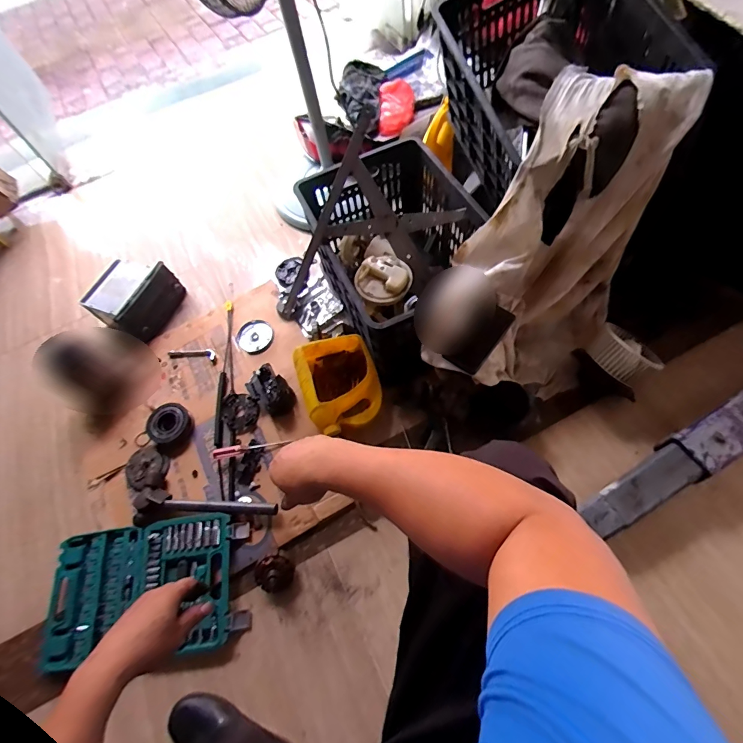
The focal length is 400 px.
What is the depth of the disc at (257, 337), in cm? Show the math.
Edges: (235, 338), (274, 338)
Physical size ≈ 10.4 cm
Size in the image = 274 − 235 = 39 px
Distance = focal length × physical size ÷ size in the image = 400 × 10.4 ÷ 39 = 106.7 cm
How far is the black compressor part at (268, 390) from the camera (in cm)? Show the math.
Edges: (253, 372), (292, 411)
Physical size ≈ 13.4 cm
Size in the image = √((292 − 253)² + (411 − 372)²) = 55 px
Distance = focal length × physical size ÷ size in the image = 400 × 13.4 ÷ 55 = 97.5 cm
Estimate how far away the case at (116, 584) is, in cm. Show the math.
Edges: (48, 606), (228, 579)
Physical size ≈ 37.1 cm
Size in the image = √((228 − 48)² + (606 − 579)²) = 182 px
Distance = focal length × physical size ÷ size in the image = 400 × 37.1 ÷ 182 = 81.5 cm
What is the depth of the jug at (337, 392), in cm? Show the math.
Edges: (327, 338), (353, 428)
Physical size ≈ 22.0 cm
Size in the image = √((353 − 327)² + (428 − 338)²) = 94 px
Distance = focal length × physical size ÷ size in the image = 400 × 22.0 ÷ 94 = 93.6 cm
